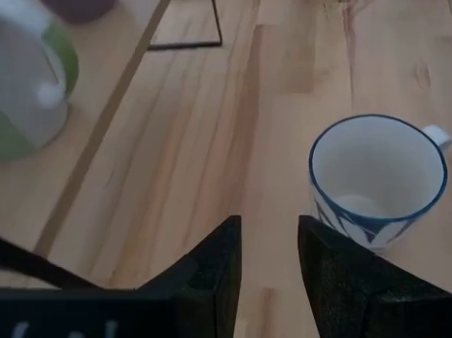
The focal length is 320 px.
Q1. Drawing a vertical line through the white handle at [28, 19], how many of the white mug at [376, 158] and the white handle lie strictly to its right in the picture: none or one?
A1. One.

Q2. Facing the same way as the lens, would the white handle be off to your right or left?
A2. Left.

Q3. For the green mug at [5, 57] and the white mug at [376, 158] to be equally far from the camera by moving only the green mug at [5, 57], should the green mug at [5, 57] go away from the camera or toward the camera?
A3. Away from the camera.

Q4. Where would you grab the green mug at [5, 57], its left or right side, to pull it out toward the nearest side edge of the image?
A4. Left.

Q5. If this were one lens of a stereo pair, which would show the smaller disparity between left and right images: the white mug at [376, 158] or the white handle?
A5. The white mug.

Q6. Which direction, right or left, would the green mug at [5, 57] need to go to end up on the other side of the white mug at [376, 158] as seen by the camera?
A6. Right.

